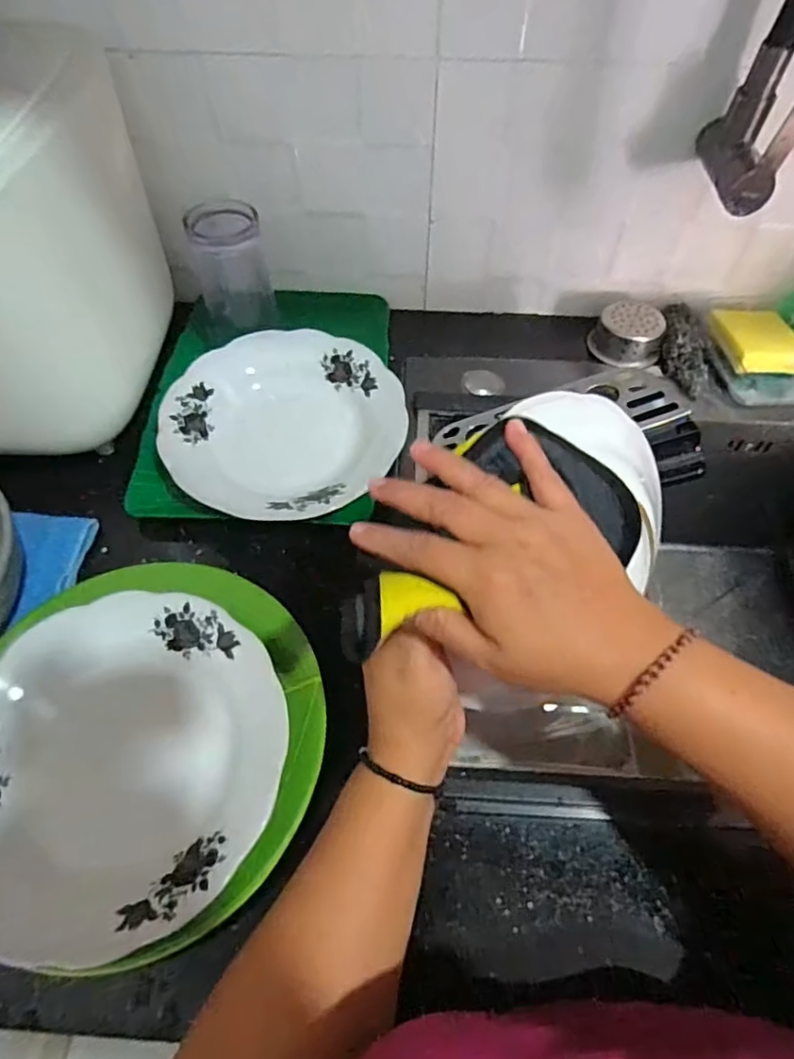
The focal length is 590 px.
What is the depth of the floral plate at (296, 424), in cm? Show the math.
Edges: (157, 424), (408, 424)
Actual size ≈ 22.3 cm
Size in pixels = 408 - 157 = 251 px
Distance = focal length · actual size / size in pixels = 590 · 22.3 / 251 = 52.4 cm
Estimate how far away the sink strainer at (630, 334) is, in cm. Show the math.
Edges: (587, 334), (665, 333)
Actual size ≈ 8.0 cm
Size in pixels = √((665 - 587)² + (334 - 333)²) = 78 px
Distance = focal length · actual size / size in pixels = 590 · 8.0 / 78 = 60.5 cm
